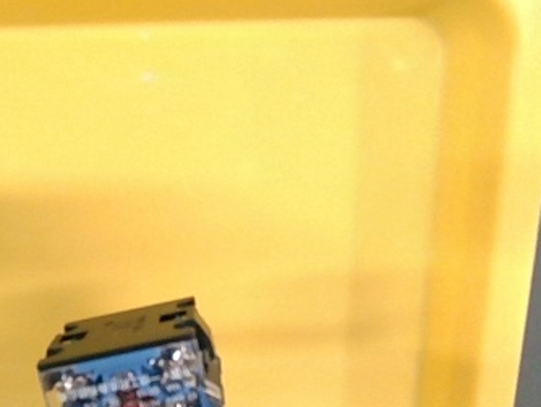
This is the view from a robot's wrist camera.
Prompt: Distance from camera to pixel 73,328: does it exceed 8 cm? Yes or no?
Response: Yes

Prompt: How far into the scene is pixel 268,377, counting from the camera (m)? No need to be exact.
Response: Pixel 268,377 sits about 0.24 m away.

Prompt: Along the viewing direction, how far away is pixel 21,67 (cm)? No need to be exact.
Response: I'd estimate 20 cm.

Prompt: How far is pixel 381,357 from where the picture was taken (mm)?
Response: It's about 250 mm away.

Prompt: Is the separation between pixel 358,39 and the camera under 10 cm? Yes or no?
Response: No

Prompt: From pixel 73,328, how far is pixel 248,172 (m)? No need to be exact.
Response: Around 0.10 m.

